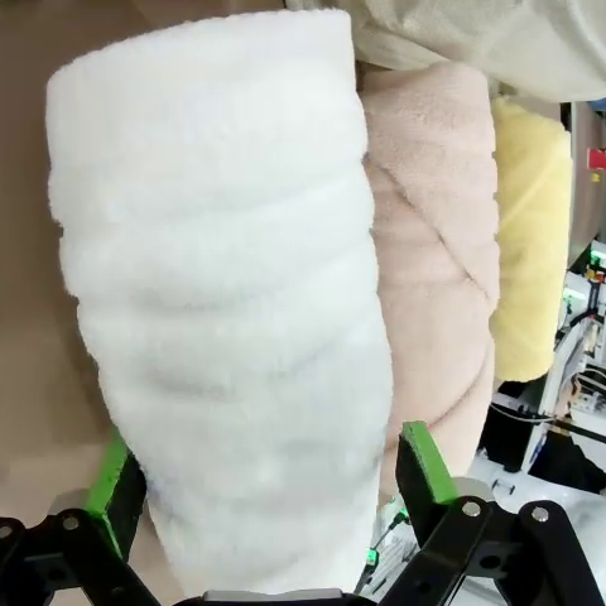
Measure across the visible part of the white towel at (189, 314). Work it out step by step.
Physical span ≈ 6.8 cm
Opposite edges: (80, 326), (375, 294)
Apparent span = sqrt((375 - 80)^2 + (326 - 294)^2) = 297 px
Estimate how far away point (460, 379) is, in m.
0.195
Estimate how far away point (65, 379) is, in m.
0.139
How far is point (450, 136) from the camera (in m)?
0.167
